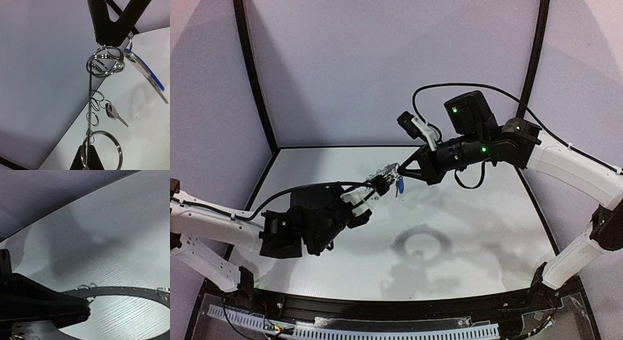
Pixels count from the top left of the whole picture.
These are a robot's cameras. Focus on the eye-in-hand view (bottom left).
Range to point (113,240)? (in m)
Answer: approximately 0.547 m
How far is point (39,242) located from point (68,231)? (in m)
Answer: approximately 0.081 m
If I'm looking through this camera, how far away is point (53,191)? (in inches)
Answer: approximately 28.2 in
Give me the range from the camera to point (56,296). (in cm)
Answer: approximately 17.3 cm
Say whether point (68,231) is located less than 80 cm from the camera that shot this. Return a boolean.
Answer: true
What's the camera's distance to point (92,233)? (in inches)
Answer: approximately 22.9 in
